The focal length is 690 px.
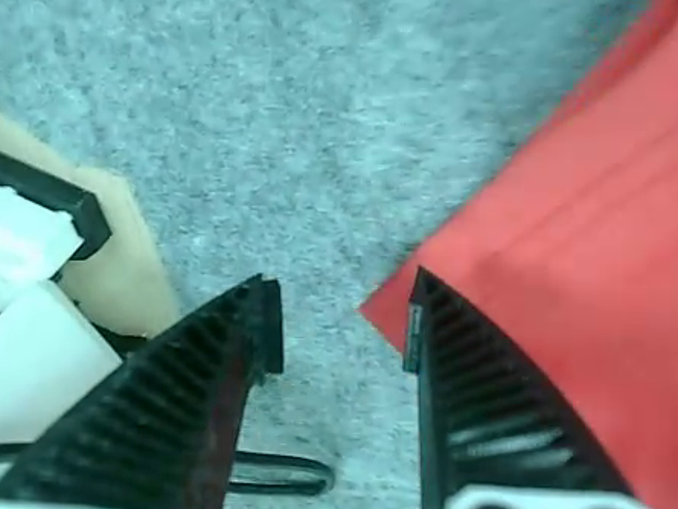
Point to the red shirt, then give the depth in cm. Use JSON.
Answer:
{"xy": [665, 197], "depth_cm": 12.6}

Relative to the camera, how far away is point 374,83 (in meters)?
0.129

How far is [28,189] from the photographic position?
16.4cm

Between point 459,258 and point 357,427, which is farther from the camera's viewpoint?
point 357,427

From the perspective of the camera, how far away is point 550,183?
0.131 meters

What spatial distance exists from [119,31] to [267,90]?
0.104 feet

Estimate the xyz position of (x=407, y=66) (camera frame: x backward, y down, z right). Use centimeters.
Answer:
(-12.5, -3.4, 1.3)

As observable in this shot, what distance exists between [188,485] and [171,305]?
0.334 feet

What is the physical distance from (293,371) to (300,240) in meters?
0.048

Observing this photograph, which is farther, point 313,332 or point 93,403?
point 313,332

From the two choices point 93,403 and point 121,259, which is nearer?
point 93,403

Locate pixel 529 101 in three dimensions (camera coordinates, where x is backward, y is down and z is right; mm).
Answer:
(-124, -28, 34)

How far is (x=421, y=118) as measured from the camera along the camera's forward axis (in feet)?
0.430

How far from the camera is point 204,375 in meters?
0.107

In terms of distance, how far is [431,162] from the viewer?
0.137m

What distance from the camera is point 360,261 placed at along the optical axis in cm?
15.9

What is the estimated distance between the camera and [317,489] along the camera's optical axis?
0.221m

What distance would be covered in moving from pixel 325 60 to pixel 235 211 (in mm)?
45
